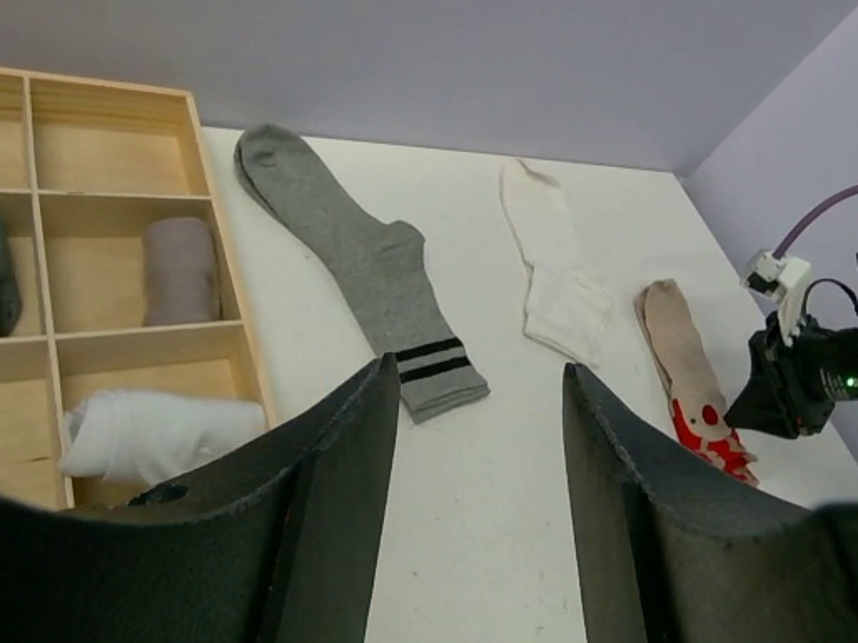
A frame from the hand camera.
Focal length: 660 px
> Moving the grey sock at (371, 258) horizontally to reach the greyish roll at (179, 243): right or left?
left
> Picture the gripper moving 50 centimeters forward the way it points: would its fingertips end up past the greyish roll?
Yes.
